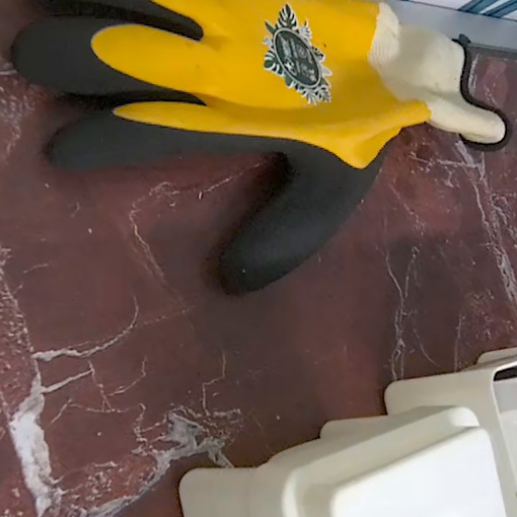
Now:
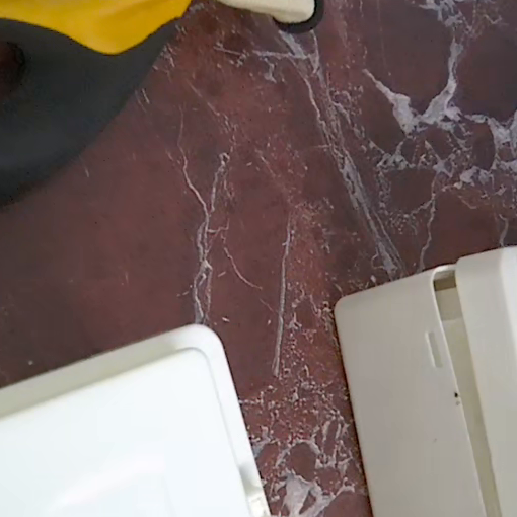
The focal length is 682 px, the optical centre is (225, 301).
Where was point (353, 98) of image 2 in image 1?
[509, 203]
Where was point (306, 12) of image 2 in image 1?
[497, 137]
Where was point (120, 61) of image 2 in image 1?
[362, 174]
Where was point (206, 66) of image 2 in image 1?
[404, 172]
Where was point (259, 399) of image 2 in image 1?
hidden
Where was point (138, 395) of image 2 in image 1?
[450, 463]
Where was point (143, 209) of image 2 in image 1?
[358, 292]
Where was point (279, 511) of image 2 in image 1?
out of view
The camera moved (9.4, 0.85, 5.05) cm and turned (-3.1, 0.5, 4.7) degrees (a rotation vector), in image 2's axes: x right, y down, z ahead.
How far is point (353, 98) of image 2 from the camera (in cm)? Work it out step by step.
Match in image 1: (509, 203)
Lens distortion: small, but non-square pixels can throw off triangulation
Depth by eye ≈ 35.8 cm
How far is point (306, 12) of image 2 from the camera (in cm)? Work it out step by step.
Match in image 1: (497, 137)
Lens distortion: small, but non-square pixels can throw off triangulation
Depth by eye ≈ 29.6 cm
